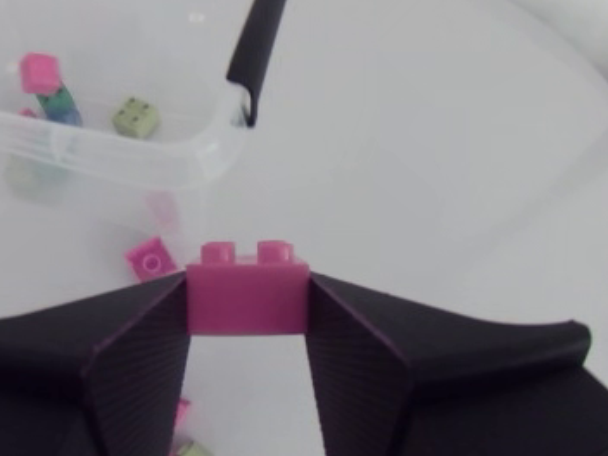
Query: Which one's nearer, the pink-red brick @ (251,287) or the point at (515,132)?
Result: The pink-red brick @ (251,287).
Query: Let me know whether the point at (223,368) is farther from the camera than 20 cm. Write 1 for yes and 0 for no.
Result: 1
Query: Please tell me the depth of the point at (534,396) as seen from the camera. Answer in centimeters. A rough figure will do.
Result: 4 cm.
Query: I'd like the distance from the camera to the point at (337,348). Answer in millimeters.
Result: 75 mm.
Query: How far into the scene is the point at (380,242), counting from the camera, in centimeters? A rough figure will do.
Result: 33 cm.
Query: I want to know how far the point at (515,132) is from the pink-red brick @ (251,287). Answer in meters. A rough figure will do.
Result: 0.43 m.
